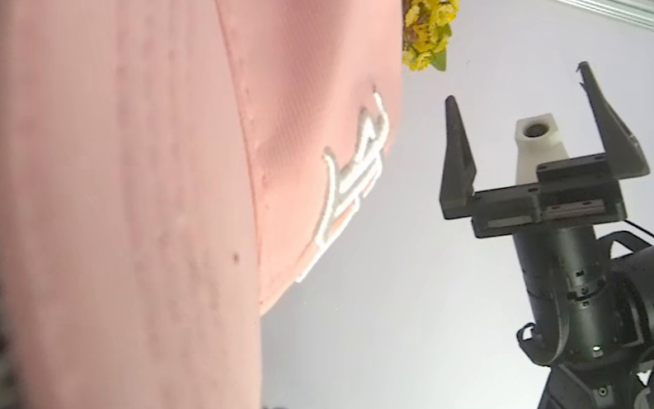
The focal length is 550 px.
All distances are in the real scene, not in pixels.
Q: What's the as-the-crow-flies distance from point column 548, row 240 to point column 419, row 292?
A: Approximately 421 mm.
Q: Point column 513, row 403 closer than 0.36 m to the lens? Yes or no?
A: No.
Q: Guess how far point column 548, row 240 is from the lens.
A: Approximately 456 mm.
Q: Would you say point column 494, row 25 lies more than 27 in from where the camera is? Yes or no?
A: Yes.
